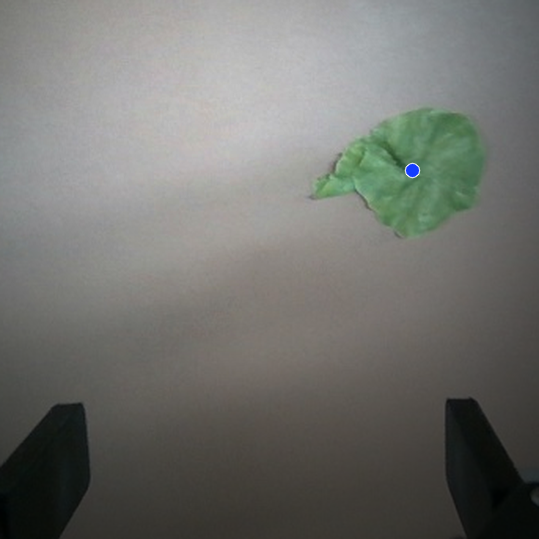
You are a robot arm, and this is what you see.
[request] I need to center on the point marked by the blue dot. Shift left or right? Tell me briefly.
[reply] From what I can see, right.
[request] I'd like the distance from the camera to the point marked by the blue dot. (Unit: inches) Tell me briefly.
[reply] The camera is 20.4 inches from the point marked by the blue dot.
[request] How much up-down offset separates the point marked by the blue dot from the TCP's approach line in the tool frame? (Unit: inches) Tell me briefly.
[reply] Approximately 1.3 inches up.
